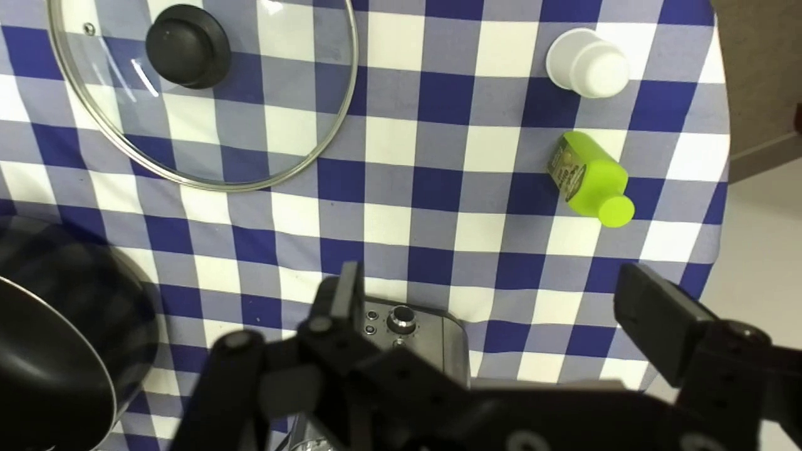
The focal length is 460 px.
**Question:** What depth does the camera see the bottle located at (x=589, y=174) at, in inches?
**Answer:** around 12.5in

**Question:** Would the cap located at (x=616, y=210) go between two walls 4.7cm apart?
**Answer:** yes

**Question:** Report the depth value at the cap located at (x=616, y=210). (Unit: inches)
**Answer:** around 11.6in

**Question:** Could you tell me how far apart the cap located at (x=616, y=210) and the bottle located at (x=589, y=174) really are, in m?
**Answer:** around 0.036m

